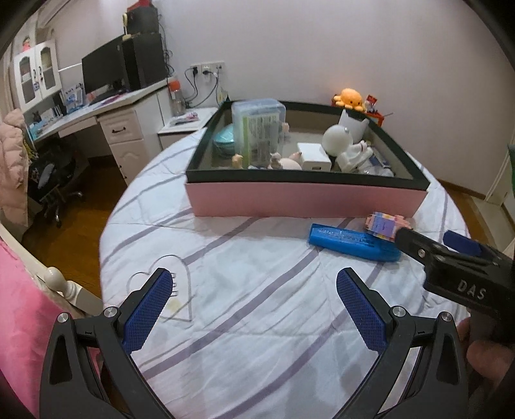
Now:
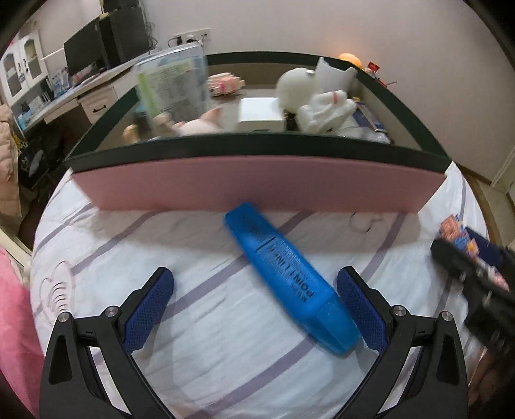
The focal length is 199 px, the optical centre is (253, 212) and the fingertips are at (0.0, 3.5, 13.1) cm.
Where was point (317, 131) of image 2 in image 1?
[351, 169]
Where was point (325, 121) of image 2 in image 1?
[356, 163]
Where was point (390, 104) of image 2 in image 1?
[392, 147]
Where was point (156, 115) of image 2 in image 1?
[247, 148]
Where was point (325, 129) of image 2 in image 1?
[354, 167]
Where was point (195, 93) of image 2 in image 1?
[275, 137]
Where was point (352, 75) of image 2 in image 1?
[366, 124]
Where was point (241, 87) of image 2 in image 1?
[288, 130]
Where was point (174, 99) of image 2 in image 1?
[261, 139]
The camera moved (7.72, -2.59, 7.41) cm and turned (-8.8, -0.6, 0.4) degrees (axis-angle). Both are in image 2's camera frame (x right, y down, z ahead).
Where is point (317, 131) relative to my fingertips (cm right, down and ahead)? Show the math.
Same point in image 1: (351, 169)
Lens distortion: too large to triangulate
Depth by eye ≈ 14.2 cm
Right of the camera ≈ 5.1 cm
Down from the camera ≈ -6.4 cm
From the fingertips = (right, down, depth) - fingertips = (5.1, -6.4, 14.2) - (0.0, 3.5, 13.1) = (5.1, -9.9, 1.1) cm
Would the fingertips close on that exact spot? no
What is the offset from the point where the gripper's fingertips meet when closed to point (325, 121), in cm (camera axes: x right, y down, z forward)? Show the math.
Same point in image 1: (356, 163)
Lens distortion: too large to triangulate
Depth by eye ≈ 13.6 cm
Right of the camera ≈ 5.6 cm
Down from the camera ≈ -7.1 cm
From the fingertips = (right, down, depth) - fingertips = (5.6, -7.1, 13.6) - (0.0, 3.5, 13.1) = (5.6, -10.6, 0.5) cm
Would the fingertips close on that exact spot? no
